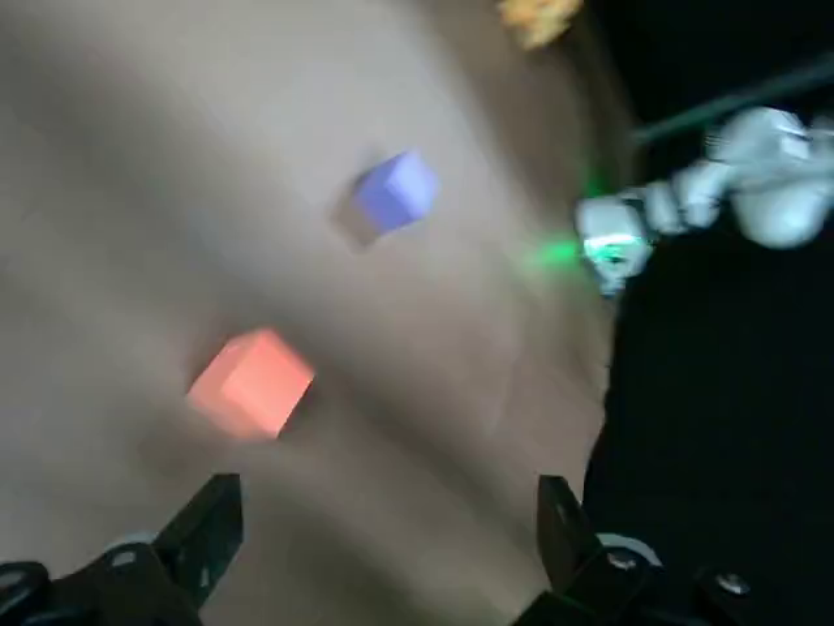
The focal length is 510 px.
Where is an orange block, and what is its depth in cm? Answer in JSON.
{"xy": [250, 390], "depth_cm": 39.1}
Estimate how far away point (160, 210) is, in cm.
42.6
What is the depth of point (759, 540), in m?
0.710
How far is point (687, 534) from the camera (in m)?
0.773
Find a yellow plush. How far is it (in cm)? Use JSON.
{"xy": [537, 20], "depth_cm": 99.2}
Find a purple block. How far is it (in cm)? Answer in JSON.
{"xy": [395, 194], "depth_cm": 47.3}
